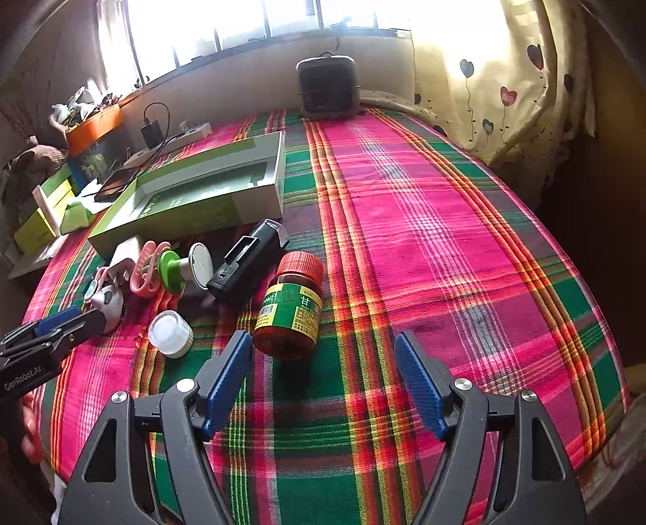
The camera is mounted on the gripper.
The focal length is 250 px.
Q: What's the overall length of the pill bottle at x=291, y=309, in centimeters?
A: It's about 6.1 cm long.
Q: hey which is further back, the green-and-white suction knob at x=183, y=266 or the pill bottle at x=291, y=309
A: The more distant is the green-and-white suction knob.
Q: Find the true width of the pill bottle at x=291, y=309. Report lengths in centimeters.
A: 3.0 cm or so.
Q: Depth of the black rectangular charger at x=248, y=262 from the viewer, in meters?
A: 0.156 m, roughly.
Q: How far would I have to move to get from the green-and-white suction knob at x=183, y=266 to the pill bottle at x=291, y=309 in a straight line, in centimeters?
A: Roughly 9.2 cm in a straight line.
